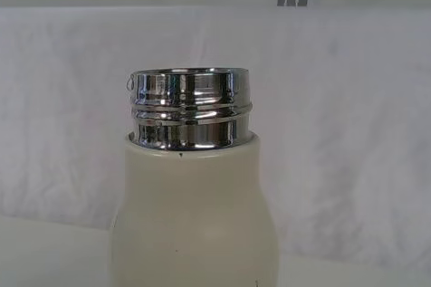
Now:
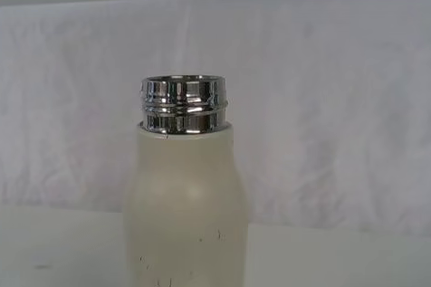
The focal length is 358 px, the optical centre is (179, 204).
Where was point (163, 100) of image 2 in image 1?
moved
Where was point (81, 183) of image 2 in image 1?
[81, 196]
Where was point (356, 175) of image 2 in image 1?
[377, 204]
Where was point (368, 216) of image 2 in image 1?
[388, 249]
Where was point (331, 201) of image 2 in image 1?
[349, 231]
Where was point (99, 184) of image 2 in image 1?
[100, 199]
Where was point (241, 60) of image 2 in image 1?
[259, 76]
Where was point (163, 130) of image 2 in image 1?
moved
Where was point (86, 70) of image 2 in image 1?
[92, 78]
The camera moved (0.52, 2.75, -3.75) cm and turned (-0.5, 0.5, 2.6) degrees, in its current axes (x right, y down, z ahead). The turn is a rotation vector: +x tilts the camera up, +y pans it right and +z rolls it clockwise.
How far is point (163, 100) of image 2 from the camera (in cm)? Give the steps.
Same point in image 1: it moved, so can't triangulate
Estimated depth ≈ 16.1 cm
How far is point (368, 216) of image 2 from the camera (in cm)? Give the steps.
Same point in image 1: (388, 249)
Lens distortion: small
With the camera's turn undone = (388, 249) rotated by (0.5, -0.5, -2.6) degrees = (385, 236)
Shift in y = 236 - 216 = 20 px
Pixels from centre = 236 - 204 = 32 px
Depth = (focal length · move down - pixels from centre · move ahead) / shift = (358 · 2.75 - 32 · (-3.75)) / 20 = (984.5 - (-120)) / 20 = 1104.5 / 20 = 55.2 cm
